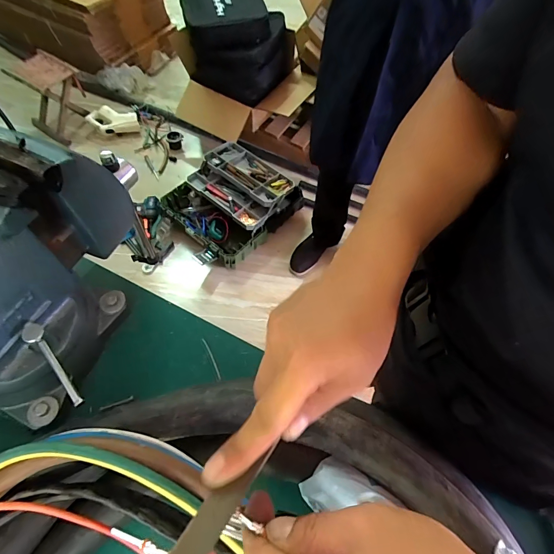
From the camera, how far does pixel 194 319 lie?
17.31 inches

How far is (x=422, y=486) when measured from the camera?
285 mm

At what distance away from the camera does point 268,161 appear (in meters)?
1.72

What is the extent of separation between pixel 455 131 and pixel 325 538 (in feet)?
0.93

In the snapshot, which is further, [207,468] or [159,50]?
[159,50]

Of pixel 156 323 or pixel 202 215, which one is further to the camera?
pixel 202 215

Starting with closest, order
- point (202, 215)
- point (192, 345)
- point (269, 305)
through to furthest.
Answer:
point (192, 345) → point (269, 305) → point (202, 215)

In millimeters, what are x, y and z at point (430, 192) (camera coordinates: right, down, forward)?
(122, -67, 280)

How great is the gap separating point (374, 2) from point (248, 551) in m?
0.79

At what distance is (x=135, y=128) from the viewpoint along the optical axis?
1964 millimetres

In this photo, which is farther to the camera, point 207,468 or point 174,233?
point 174,233

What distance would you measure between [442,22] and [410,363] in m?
0.61

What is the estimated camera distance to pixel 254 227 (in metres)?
1.43

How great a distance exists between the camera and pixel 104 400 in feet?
1.26

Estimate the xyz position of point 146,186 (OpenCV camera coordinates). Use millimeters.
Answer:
(-635, -439, 1720)

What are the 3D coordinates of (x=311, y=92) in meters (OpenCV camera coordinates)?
(0.169, -0.902, 1.727)

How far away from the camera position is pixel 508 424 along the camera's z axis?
0.872 feet

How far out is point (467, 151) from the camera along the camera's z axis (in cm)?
27.5

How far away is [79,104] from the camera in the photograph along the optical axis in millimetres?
2028

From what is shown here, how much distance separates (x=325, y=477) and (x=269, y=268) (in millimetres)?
1220

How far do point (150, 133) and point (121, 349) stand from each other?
1.87 m

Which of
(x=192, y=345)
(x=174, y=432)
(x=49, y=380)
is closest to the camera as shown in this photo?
(x=174, y=432)

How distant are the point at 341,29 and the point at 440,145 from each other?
595 millimetres
